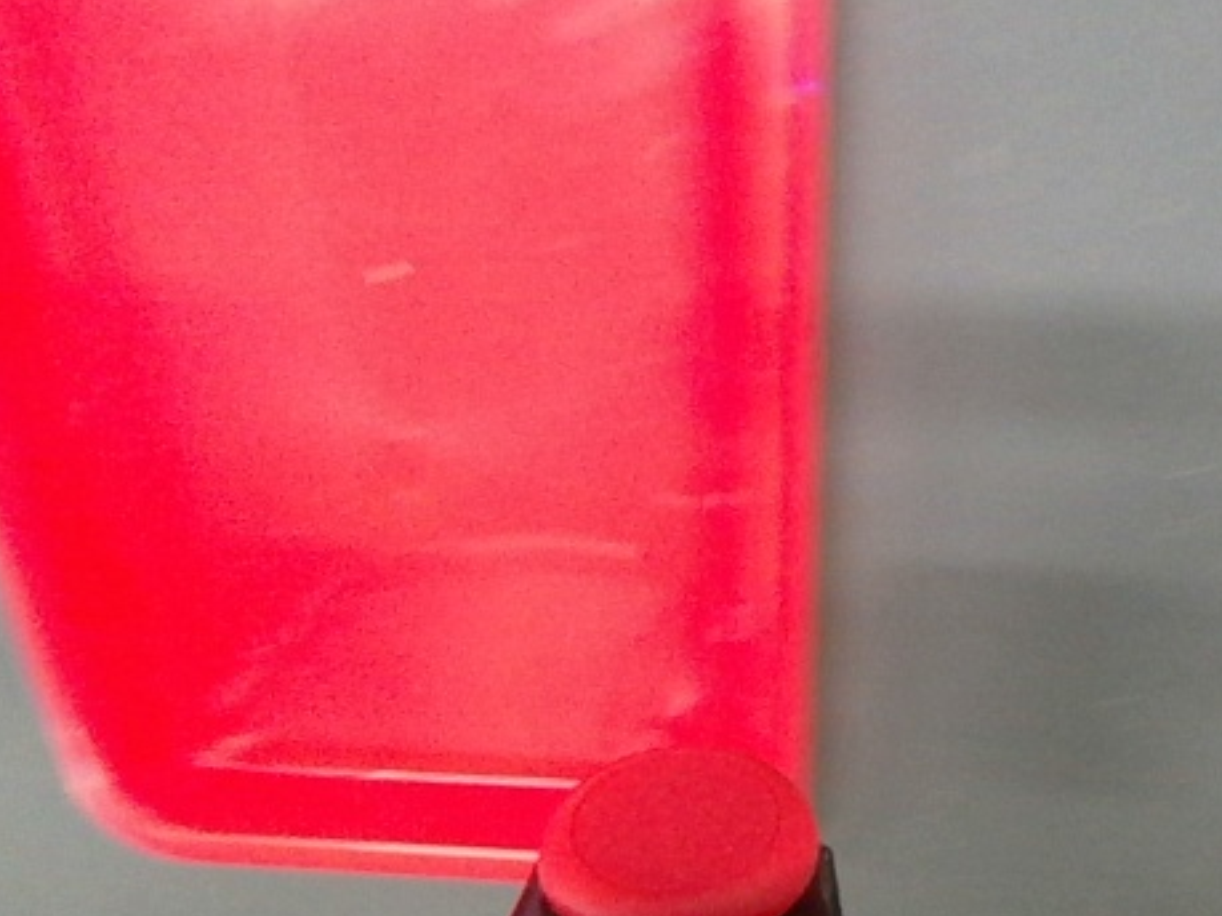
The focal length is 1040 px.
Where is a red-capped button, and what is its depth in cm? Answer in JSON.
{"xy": [677, 853], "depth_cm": 13.3}
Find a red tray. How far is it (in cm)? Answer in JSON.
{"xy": [358, 270], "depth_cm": 31.3}
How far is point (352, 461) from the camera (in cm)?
34.2
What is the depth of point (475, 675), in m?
0.375
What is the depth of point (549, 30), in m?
0.280
